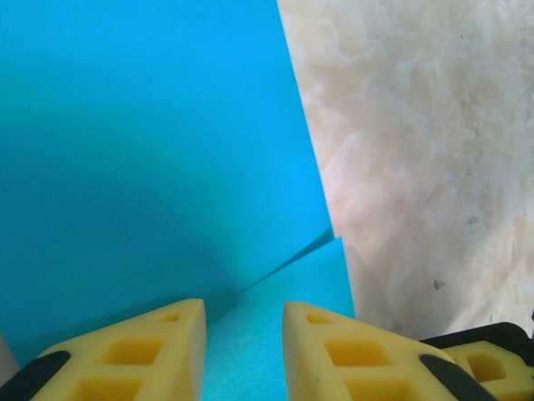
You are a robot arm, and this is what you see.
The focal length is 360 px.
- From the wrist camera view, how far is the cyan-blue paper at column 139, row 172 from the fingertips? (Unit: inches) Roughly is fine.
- It's 2 in.
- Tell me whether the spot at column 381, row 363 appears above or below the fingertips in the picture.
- In the picture, the spot at column 381, row 363 is below the fingertips.
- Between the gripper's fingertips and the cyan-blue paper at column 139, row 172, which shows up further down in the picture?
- In the picture, the gripper's fingertips appear further down.
